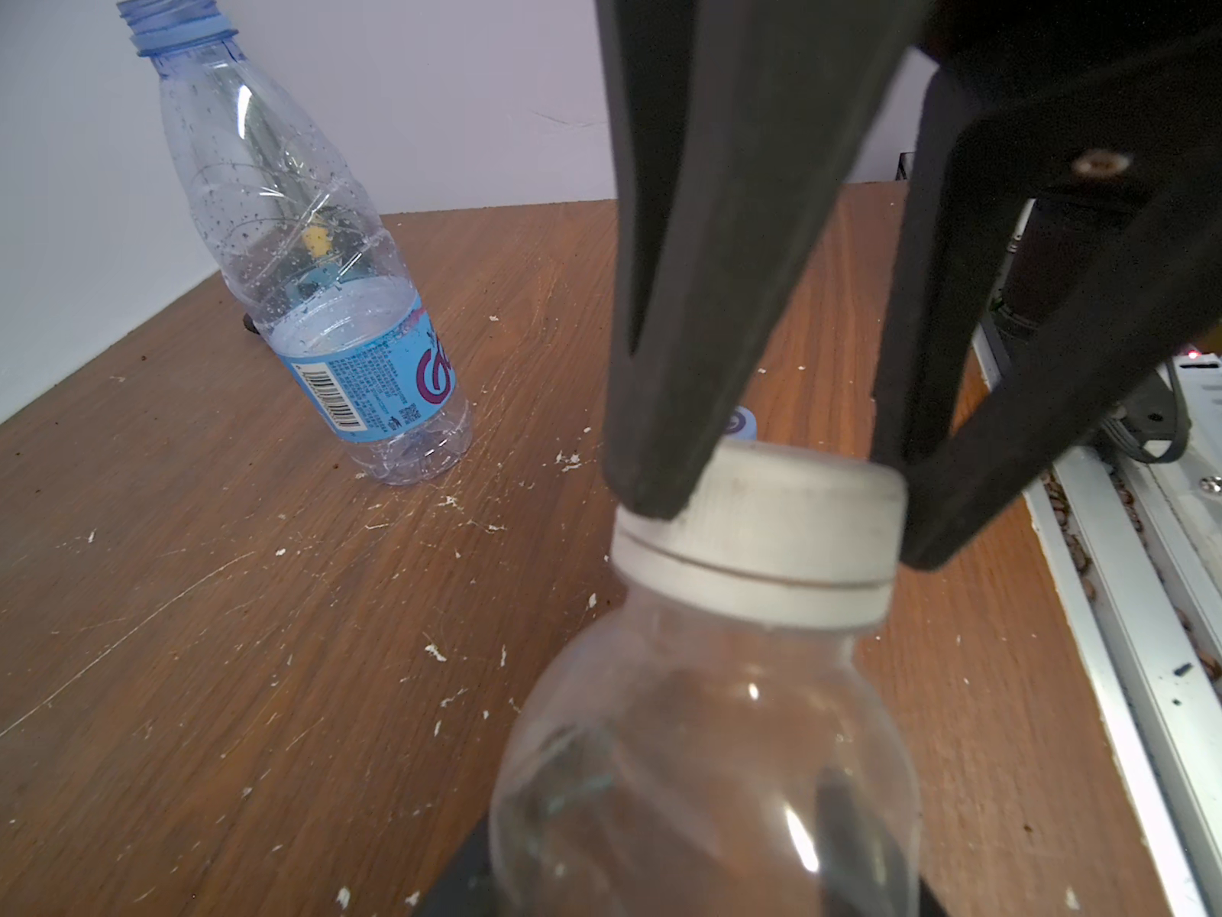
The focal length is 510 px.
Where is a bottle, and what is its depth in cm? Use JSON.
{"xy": [286, 218], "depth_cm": 20.1}
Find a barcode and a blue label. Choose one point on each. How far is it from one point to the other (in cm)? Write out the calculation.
Barcode: at (316, 374), depth ≈ 23.6 cm
Blue label: at (377, 387), depth ≈ 24.8 cm
Gap in the image plane ≈ 2.1 cm
Depth gap = 24.8 - 23.6 = 1.2 cm
Distance = sqrt(gap in the image plane^2 + depth gap^2) = sqrt(2.1^2 + 1.2^2) = 2.4 cm
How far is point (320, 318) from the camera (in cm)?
22.2
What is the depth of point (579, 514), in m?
0.268
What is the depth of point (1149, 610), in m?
0.207
